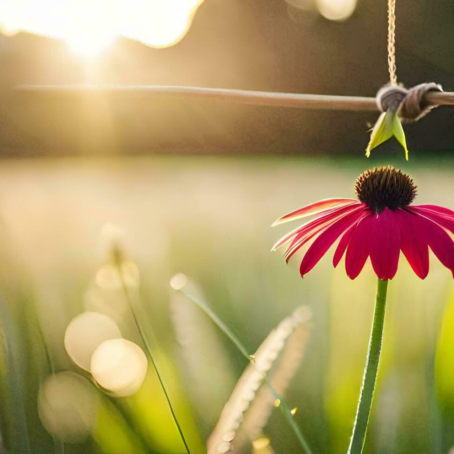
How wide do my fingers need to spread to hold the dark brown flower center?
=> around 3 cm
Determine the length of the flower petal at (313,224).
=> around 4 cm
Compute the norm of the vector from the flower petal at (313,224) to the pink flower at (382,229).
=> around 3 cm
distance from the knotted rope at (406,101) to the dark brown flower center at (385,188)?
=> around 4 cm
